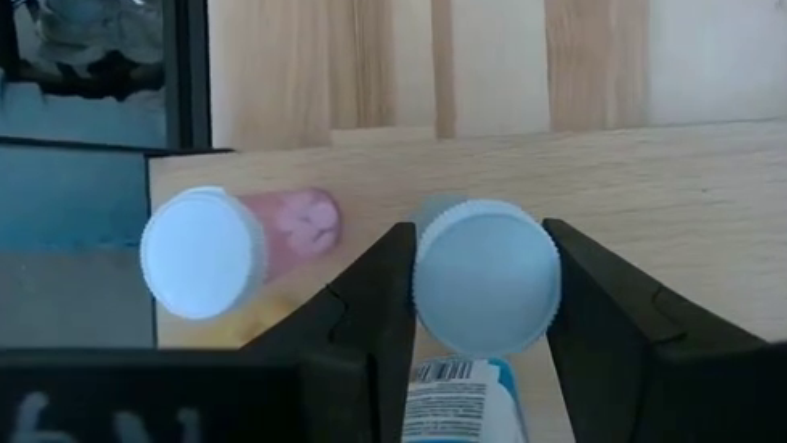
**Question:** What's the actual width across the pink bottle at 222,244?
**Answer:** Close to 2 cm.

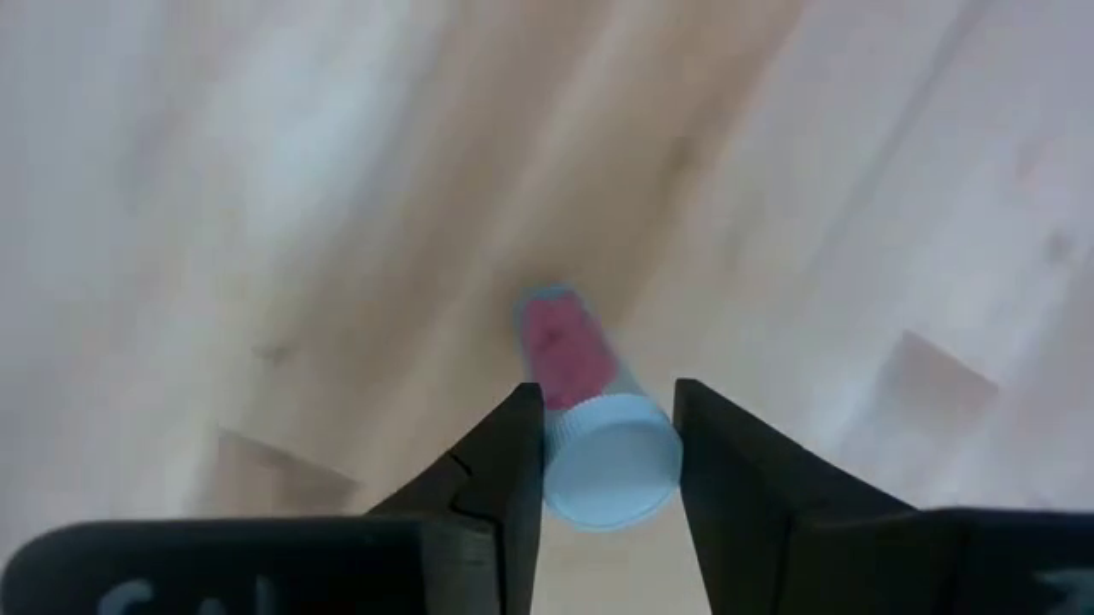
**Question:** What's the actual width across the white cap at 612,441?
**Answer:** Close to 2 cm.

